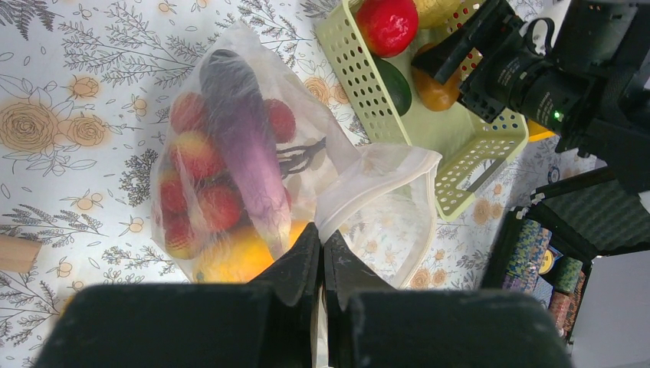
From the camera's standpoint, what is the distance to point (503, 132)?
1.632 ft

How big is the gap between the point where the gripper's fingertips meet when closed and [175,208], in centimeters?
16.0

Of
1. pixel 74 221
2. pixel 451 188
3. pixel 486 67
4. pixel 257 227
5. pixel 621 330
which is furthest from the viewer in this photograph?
pixel 621 330

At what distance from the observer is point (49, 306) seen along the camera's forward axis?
29.6 cm

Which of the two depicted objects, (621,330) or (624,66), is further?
(621,330)

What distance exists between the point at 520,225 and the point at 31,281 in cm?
67.3

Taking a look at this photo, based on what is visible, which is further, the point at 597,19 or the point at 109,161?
the point at 109,161

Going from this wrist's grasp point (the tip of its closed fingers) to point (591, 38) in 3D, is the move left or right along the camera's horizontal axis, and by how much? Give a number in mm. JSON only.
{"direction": "right", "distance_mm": 213}

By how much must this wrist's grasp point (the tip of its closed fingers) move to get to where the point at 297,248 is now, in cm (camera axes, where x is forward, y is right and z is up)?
(-4.1, -0.7, -0.1)

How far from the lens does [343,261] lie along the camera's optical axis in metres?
0.097

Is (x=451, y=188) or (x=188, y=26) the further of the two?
(x=451, y=188)

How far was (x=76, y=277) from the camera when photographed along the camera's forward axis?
0.997 ft

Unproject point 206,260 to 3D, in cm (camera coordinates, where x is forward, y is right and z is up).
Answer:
(24.9, -9.1, -5.5)

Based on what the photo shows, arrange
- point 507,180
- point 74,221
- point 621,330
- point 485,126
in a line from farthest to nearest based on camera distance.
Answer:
point 621,330 > point 507,180 > point 485,126 > point 74,221

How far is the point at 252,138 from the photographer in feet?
0.765

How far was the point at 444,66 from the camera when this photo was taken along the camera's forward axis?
37.6 cm

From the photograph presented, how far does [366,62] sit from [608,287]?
0.790 m

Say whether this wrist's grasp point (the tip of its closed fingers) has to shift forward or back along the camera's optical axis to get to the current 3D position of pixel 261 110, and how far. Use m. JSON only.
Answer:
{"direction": "forward", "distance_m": 0.094}

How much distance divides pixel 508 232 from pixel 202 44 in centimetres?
57.0

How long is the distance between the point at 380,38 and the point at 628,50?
0.221m

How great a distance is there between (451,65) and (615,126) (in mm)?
171

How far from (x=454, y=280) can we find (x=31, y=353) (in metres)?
0.547

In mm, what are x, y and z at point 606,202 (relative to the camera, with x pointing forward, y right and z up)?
(550, 473, -25)

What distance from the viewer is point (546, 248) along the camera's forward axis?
59.9cm

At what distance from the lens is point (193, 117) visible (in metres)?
0.257

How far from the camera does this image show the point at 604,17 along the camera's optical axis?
249 mm

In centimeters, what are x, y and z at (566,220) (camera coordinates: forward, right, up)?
(62.2, 45.7, -6.3)
